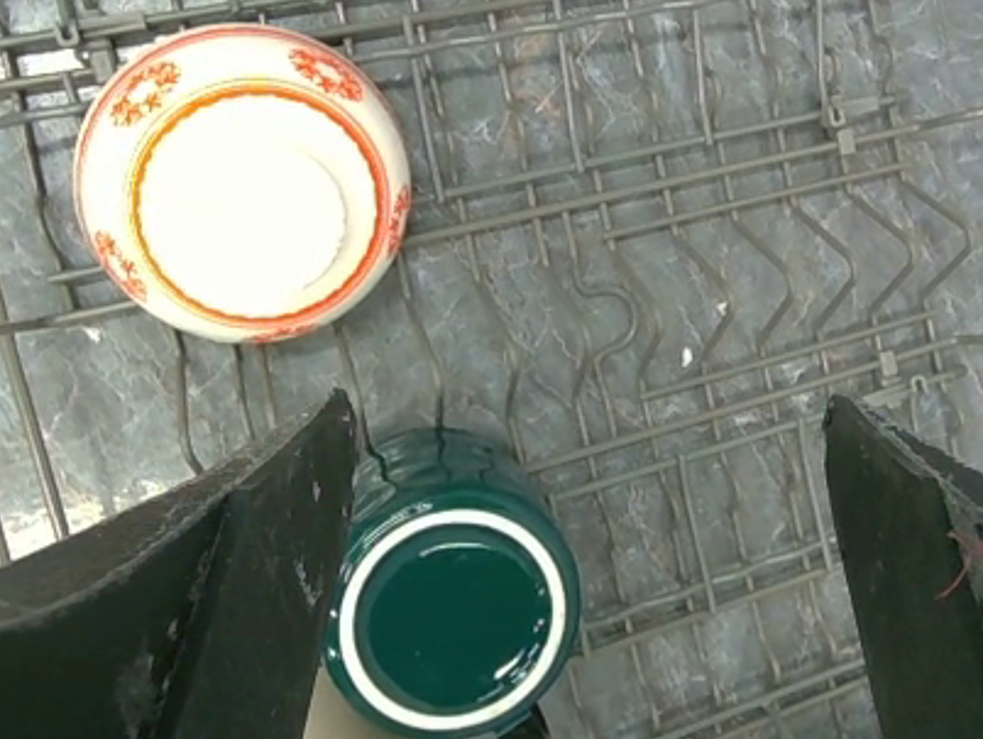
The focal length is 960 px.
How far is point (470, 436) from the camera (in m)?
0.364
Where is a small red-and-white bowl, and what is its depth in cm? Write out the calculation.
Location: (240, 155)
Opposite edges: (74, 183), (409, 183)
Size in the image = 409 − 74 = 335 px
Actual size ≈ 10.6 cm
Depth = focal length × actual size / size in the image = 960 × 10.6 / 335 = 30.4 cm
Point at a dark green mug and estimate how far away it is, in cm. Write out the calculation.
Location: (451, 632)
Opposite edges: (431, 737), (488, 444)
Size in the image = √((488 − 431)² + (737 − 444)²) = 298 px
Actual size ≈ 9.8 cm
Depth = focal length × actual size / size in the image = 960 × 9.8 / 298 = 31.6 cm
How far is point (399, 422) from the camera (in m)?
0.381
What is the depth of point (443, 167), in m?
0.385
